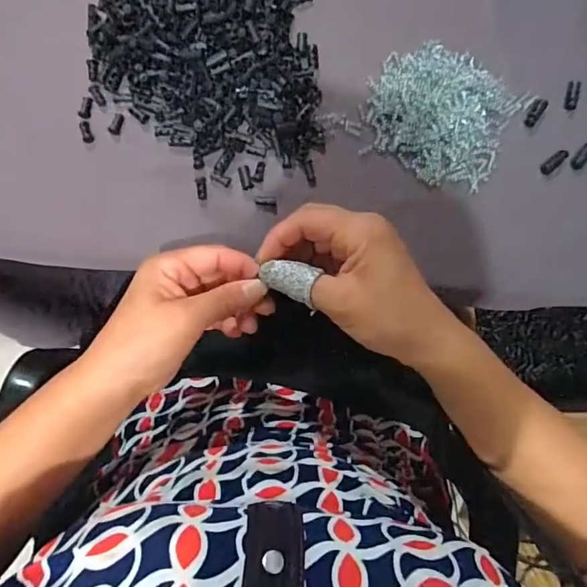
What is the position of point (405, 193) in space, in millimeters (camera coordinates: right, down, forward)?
(91, -80, 385)

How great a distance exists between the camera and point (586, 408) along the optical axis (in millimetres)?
824

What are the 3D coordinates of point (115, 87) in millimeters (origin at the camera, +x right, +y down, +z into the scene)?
(-142, -165, 380)

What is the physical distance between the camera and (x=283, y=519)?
0.252 meters

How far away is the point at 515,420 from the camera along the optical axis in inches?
11.43

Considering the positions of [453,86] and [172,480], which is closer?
[172,480]

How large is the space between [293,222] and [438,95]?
182mm

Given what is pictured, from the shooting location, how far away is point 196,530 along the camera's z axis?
233 mm

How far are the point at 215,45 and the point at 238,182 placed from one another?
10.8cm

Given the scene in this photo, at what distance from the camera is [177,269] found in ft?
1.027

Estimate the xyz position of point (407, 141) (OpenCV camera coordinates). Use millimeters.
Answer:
(93, -125, 391)

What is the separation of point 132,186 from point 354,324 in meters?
0.210

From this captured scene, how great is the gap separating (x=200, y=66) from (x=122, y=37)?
0.065 meters

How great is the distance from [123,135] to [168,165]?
0.142 ft

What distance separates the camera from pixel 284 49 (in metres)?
0.386

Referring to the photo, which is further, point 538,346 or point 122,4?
point 538,346

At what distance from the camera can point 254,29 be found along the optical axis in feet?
1.249

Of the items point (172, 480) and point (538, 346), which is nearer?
point (172, 480)

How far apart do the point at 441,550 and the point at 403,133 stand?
301 millimetres

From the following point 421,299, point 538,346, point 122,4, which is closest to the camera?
point 421,299

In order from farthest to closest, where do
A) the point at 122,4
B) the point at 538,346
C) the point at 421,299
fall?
the point at 538,346 → the point at 122,4 → the point at 421,299

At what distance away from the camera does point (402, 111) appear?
38.9cm

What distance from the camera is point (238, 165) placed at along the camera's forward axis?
378 mm
